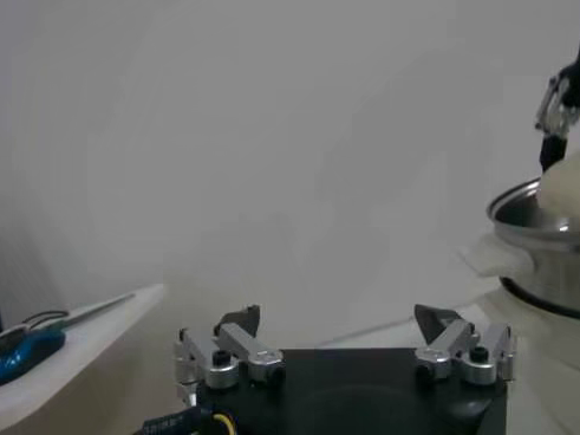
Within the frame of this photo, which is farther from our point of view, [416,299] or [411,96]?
[416,299]

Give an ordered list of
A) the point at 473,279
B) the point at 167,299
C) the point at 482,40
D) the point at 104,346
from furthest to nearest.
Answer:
1. the point at 167,299
2. the point at 473,279
3. the point at 482,40
4. the point at 104,346

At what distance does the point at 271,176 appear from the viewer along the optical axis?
665 mm

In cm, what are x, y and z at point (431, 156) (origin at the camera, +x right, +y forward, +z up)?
(23.6, 63.0, 10.1)

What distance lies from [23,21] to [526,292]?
2.726 feet

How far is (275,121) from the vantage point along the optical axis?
649mm

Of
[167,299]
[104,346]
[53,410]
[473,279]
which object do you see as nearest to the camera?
[104,346]

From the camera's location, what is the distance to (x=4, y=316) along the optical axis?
2.451ft

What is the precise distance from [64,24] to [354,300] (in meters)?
0.676

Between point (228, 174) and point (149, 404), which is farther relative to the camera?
point (149, 404)

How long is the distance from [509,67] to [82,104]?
70.8 cm

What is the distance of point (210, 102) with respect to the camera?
2.154 feet

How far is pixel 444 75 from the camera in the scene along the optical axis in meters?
0.607

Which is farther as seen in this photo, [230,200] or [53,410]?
[53,410]

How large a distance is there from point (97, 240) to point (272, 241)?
1.031 feet

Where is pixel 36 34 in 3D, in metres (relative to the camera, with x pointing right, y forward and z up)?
(-0.419, 0.671, 0.302)

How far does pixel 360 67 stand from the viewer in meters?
0.620

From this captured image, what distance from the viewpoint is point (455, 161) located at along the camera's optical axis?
626mm

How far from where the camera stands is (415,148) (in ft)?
2.069

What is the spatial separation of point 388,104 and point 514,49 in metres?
0.215

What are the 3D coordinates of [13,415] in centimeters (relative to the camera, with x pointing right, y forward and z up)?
(-22.6, 33.0, -16.2)

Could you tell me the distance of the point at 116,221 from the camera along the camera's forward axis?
707 millimetres

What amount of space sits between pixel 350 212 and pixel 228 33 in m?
0.353
